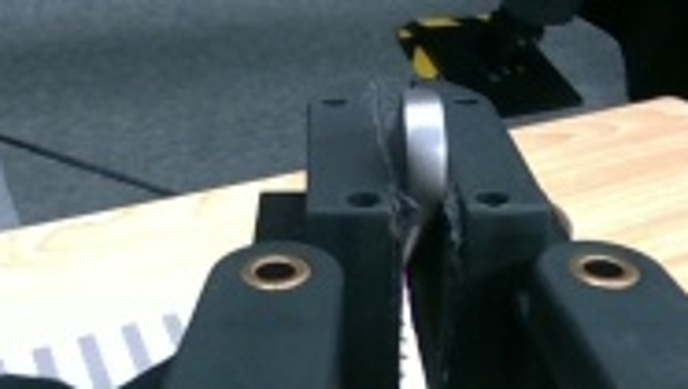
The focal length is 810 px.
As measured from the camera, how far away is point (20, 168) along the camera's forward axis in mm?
1313

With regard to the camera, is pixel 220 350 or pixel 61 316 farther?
pixel 61 316

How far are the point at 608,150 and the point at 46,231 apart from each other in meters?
0.429

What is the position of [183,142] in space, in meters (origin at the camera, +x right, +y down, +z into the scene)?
(-0.288, -0.093, 1.440)

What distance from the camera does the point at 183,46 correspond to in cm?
161.9

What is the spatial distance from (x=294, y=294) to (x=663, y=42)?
1.568 meters

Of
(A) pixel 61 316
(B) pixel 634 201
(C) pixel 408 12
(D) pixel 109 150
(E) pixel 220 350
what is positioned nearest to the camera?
(E) pixel 220 350

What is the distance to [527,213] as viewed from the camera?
0.276 feet

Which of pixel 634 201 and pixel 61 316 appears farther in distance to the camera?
pixel 634 201

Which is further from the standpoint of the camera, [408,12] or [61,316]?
[408,12]

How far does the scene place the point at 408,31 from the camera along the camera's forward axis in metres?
1.822

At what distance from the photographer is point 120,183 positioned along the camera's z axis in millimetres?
1344

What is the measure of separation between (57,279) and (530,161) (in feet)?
1.151

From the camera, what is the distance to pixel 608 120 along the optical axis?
2.201 ft

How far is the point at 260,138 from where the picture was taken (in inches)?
59.00

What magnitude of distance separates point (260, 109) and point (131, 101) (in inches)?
9.55

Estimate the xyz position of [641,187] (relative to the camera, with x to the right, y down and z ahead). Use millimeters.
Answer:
(231, -6, 623)

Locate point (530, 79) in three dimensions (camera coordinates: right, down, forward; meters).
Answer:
(0.408, -0.251, 1.751)

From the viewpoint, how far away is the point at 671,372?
2.50 inches

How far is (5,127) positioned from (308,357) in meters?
1.427

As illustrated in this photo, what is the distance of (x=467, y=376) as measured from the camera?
90mm

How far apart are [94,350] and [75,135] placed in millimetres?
1050

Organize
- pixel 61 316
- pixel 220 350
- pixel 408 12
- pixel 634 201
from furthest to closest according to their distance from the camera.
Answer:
pixel 408 12 → pixel 634 201 → pixel 61 316 → pixel 220 350
